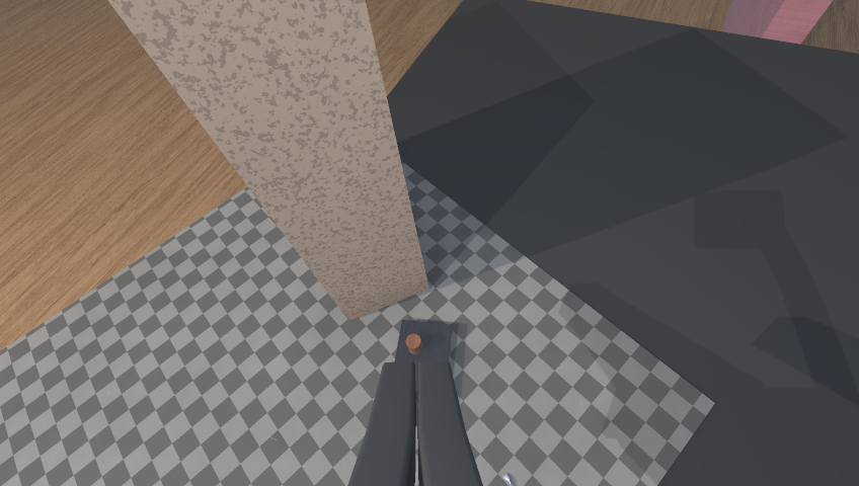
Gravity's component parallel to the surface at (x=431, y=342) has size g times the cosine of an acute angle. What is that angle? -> 90 degrees.
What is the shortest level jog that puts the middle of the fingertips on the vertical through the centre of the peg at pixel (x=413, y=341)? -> 2.5 inches.
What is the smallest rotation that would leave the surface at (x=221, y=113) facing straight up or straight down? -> 90 degrees.
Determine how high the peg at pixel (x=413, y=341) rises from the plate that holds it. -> 0.5 inches.
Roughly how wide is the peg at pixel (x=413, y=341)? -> 0.4 inches.
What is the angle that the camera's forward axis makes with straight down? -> 32 degrees.
